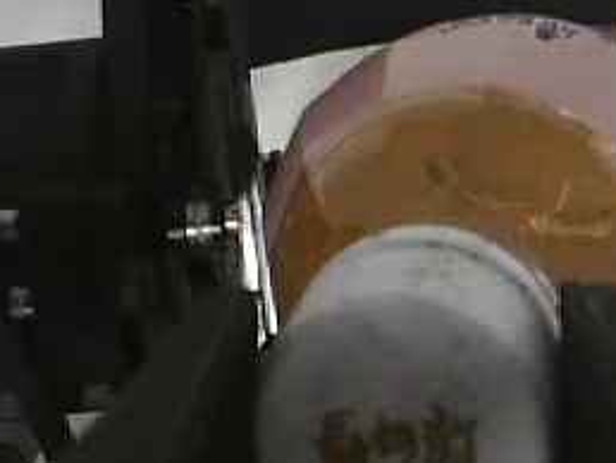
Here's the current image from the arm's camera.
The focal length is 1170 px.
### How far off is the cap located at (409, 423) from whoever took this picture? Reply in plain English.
Relative to the camera, the cap located at (409, 423) sits at a depth of 10.0 centimetres.

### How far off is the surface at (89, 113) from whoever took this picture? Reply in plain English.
Relative to the camera, the surface at (89, 113) sits at a depth of 17.5 centimetres.

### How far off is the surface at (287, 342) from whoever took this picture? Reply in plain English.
Relative to the camera, the surface at (287, 342) sits at a depth of 10.1 centimetres.

